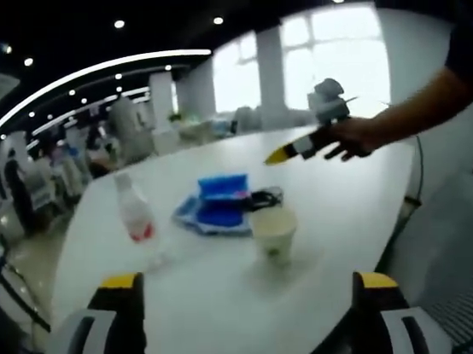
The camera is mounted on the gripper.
Q1. Give your best guess for how wide the paper cup is.
A1. About 5.4 centimeters.

Q2. What's the biggest dimension of the paper cup?
A2. About 8.8 centimeters.

Q3. Work out how far the paper cup is from the camera's viewpoint.
A3. About 27.6 centimeters.

